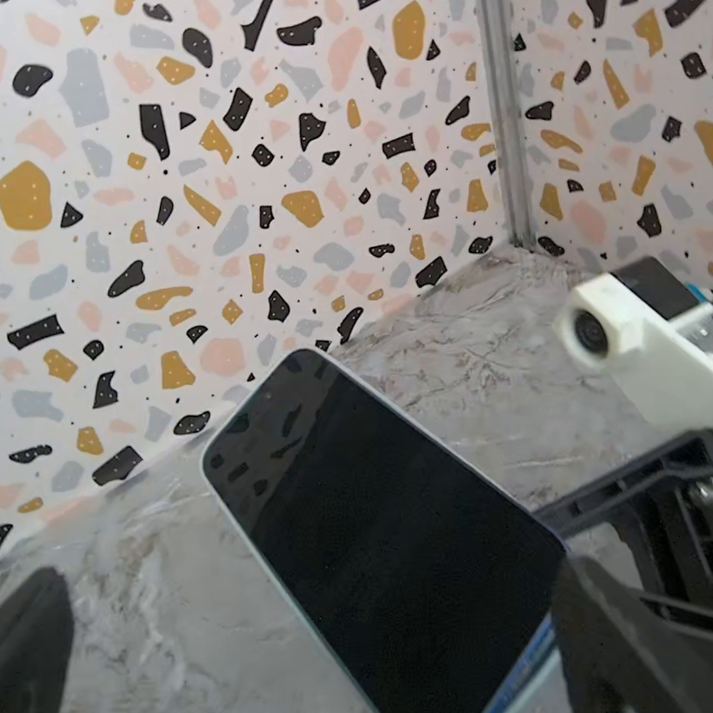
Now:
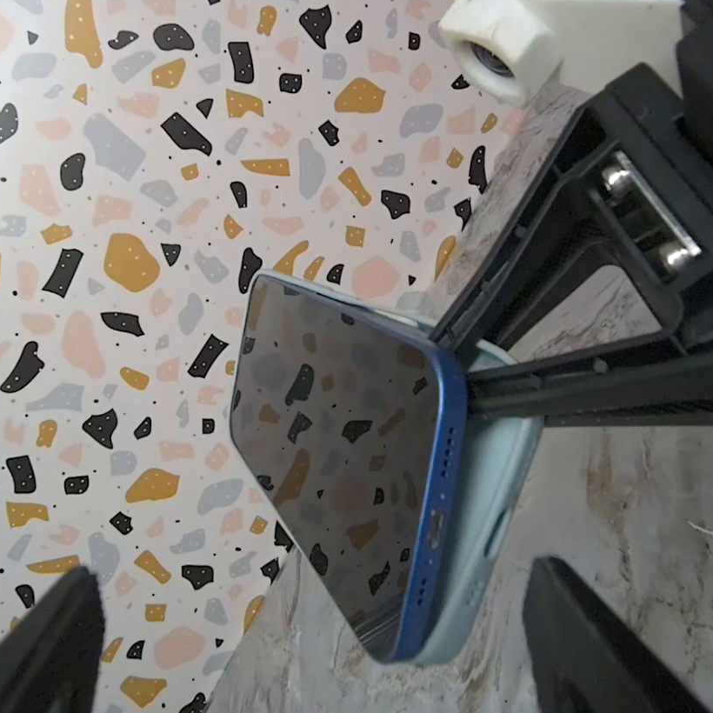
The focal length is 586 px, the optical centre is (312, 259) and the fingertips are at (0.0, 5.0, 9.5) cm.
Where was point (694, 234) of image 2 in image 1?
out of view
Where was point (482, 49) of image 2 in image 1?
[595, 324]
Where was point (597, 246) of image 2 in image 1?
[625, 512]
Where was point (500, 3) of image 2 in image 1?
[631, 312]
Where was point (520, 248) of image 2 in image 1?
[617, 496]
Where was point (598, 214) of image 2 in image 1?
[672, 504]
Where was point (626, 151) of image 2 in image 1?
out of view
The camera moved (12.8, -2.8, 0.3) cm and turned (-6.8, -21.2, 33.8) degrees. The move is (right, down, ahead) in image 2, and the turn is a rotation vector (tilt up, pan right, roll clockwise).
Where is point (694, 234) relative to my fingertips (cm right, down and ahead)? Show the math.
Same point in image 1: out of view, so can't triangulate
Depth by eye ≈ 11.4 cm
Right of the camera = (x - centre x) × depth / focal length = (694 - 312) × 11.4 / 586 = 7.4 cm
Down from the camera = (y - centre y) × depth / focal length = (234 - 259) × 11.4 / 586 = -0.5 cm
Offset = (right, down, depth) - fingertips = (7.4, -0.5, 11.4) - (0.0, 5.0, 9.5) = (7.4, -5.5, 1.9) cm
Between the fingers? no
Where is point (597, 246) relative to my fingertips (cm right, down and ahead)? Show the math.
Same point in image 1: (625, 512)
Lens distortion: small
Without the rotation = (625, 512) rotated by (6.8, 21.2, -33.8) degrees = (1082, 150)
Disparity in x = 1082 - 597 = 485 px
Pixels from centre = 1082 - 312 = 770 px
Depth = (focal length × move right - pixels from centre × move ahead) / disparity = (586 × 12.8 - 770 × 0.3) / 485 = (7500.8 - 231) / 485 = 7269.8 / 485 = 15.0 cm
Right of the camera = (x - centre x) × depth / focal length = (597 - 312) × 15.0 / 586 = 7.3 cm
Down from the camera = (y - centre y) × depth / focal length = (246 - 259) × 15.0 / 586 = -0.3 cm
Offset = (right, down, depth) - fingertips = (7.3, -0.3, 15.0) - (0.0, 5.0, 9.5) = (7.3, -5.3, 5.5) cm
Between the fingers? no
